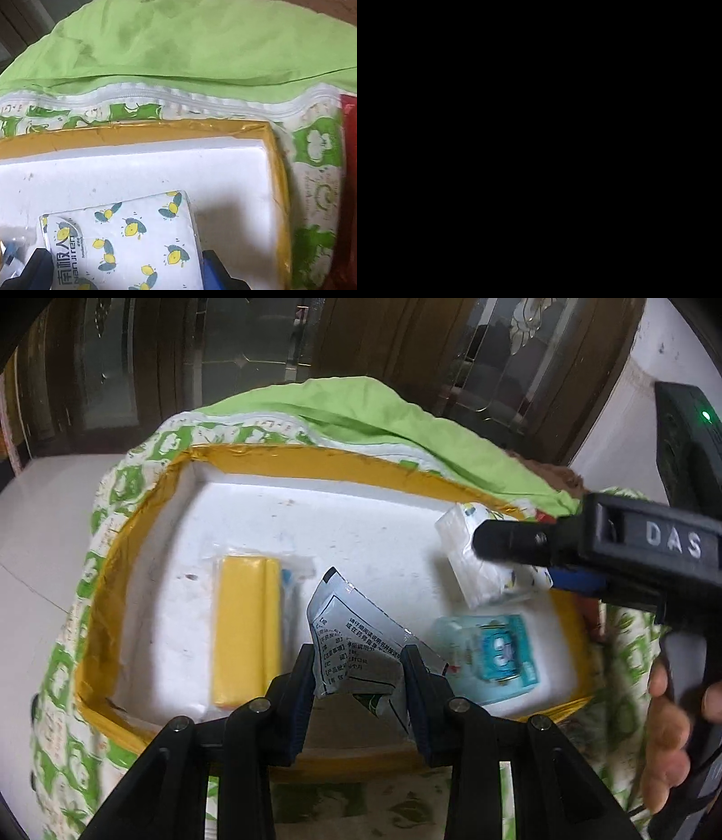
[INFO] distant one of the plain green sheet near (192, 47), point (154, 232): the plain green sheet near (192, 47)
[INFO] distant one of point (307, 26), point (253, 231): point (307, 26)
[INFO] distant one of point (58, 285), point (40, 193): point (40, 193)
